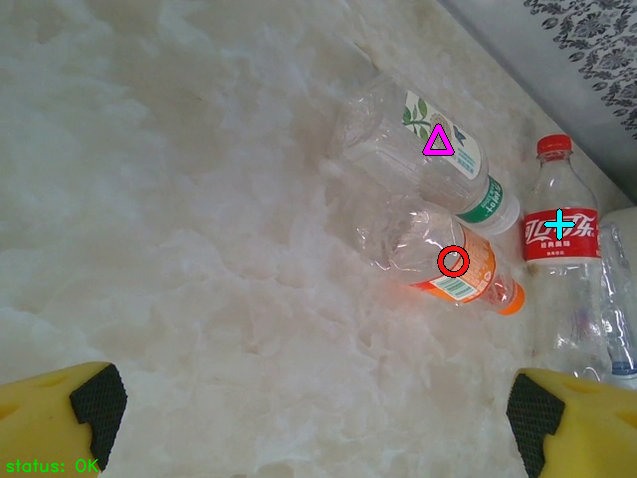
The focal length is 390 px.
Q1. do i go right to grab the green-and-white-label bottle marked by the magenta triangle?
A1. yes

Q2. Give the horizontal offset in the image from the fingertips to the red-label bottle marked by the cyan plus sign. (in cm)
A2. The left/right gap between the gripper fingers and the red-label bottle marked by the cyan plus sign measures 22.6 centimeters to the right.

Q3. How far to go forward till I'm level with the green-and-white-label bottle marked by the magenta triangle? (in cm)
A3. Along the tool axis, the green-and-white-label bottle marked by the magenta triangle sits beyond the tool tip by 18.3 centimeters.

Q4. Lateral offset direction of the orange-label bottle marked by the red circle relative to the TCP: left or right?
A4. In this image, the orange-label bottle marked by the red circle sits on the gripper's right.

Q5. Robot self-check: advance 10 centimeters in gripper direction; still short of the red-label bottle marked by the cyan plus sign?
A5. yes

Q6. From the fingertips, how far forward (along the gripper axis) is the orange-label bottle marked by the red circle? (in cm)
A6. The fingertips would draw even with the orange-label bottle marked by the red circle after a forward move of 14.5 centimeters.

